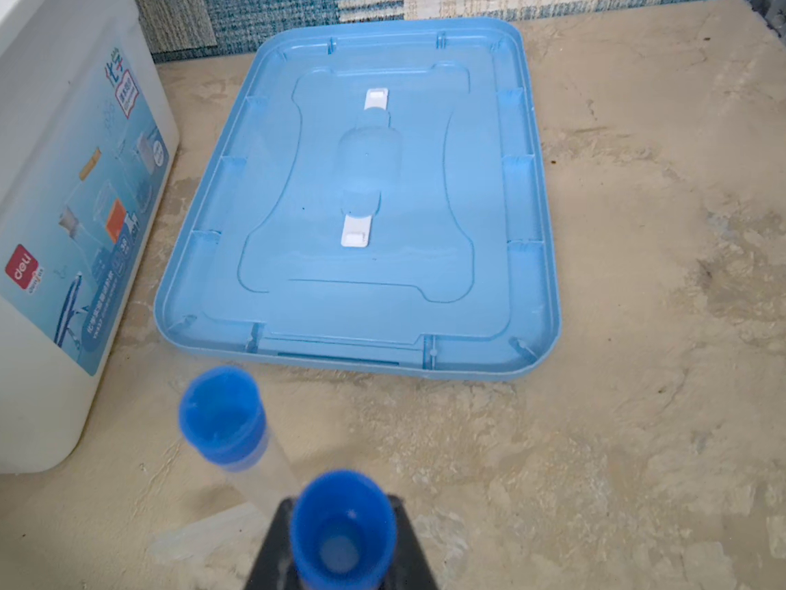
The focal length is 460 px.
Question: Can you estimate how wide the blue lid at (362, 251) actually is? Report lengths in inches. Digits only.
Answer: 9.9

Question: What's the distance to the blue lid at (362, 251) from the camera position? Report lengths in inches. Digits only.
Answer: 12.3

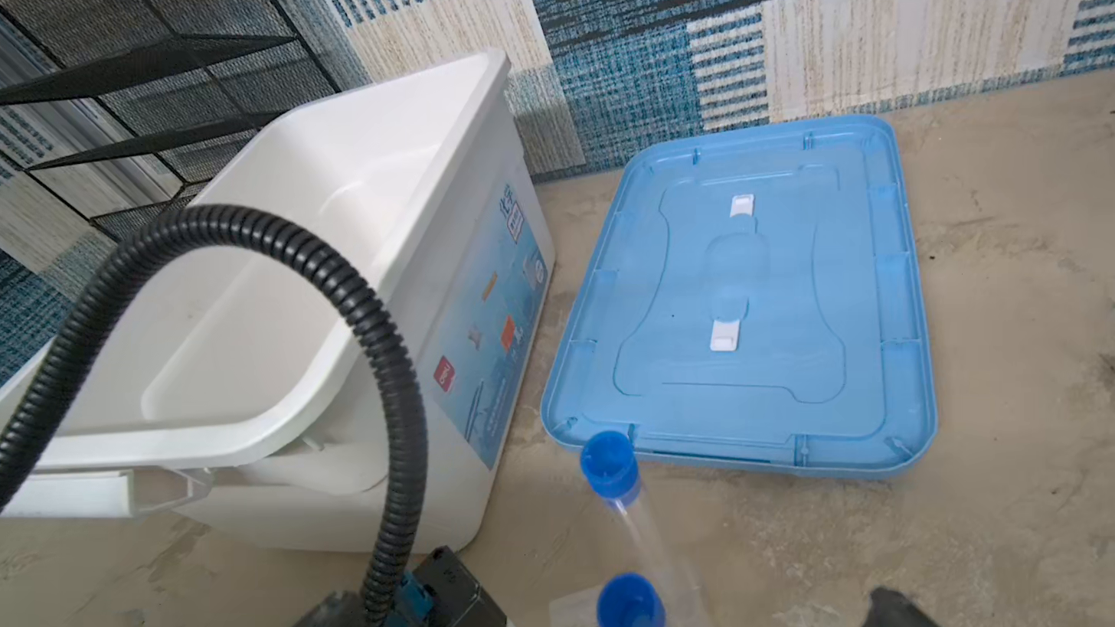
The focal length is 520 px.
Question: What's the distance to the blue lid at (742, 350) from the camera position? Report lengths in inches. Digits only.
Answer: 14.2

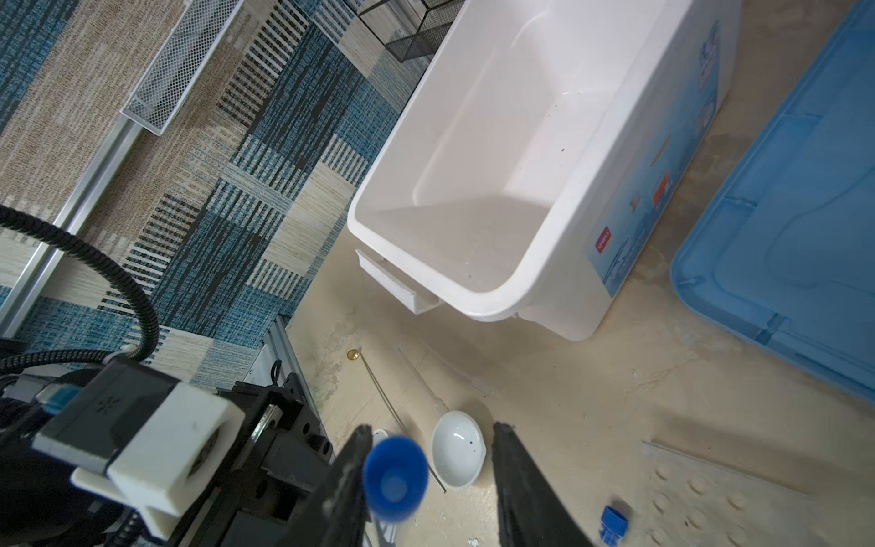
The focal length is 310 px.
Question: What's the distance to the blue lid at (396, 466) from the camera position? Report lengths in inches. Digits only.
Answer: 2.9

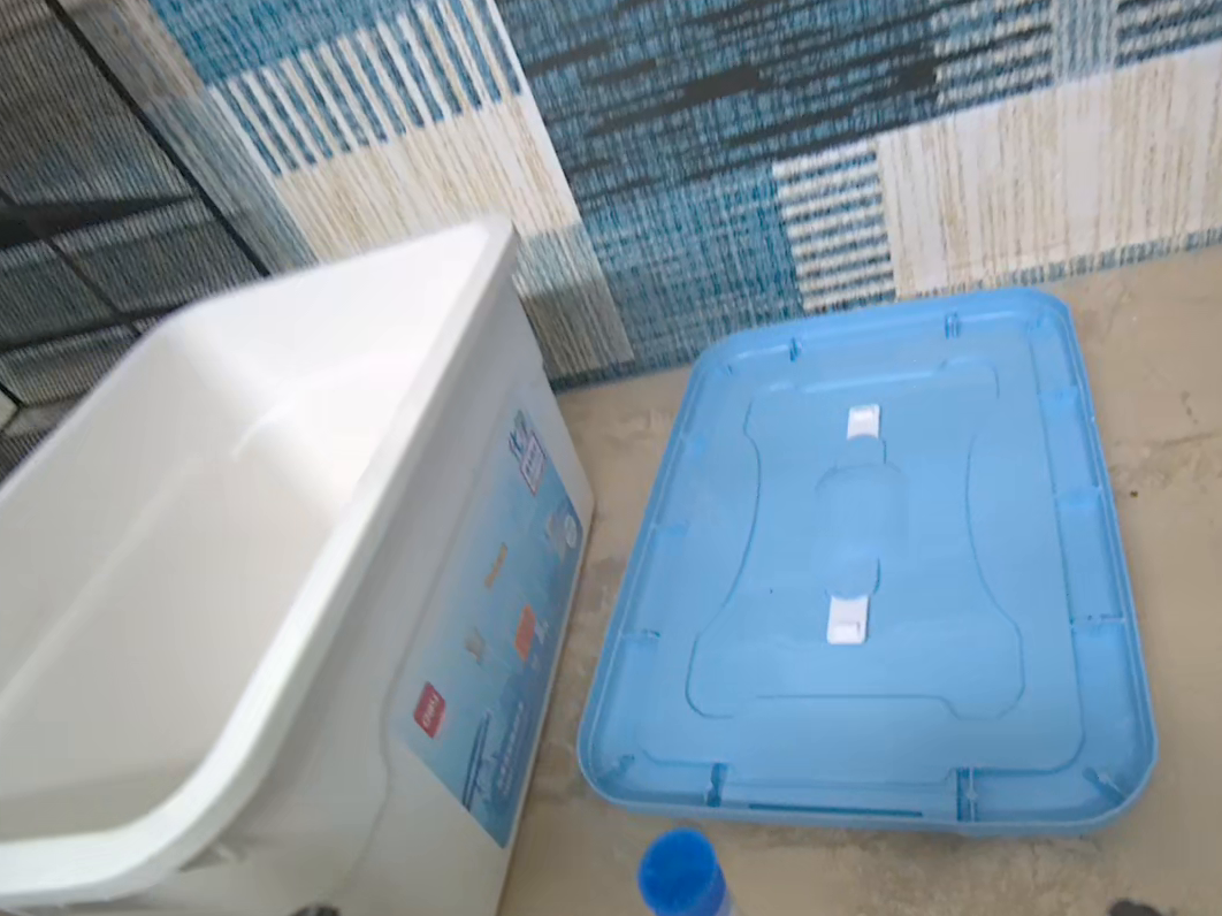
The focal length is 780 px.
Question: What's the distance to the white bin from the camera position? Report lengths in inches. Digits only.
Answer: 16.3

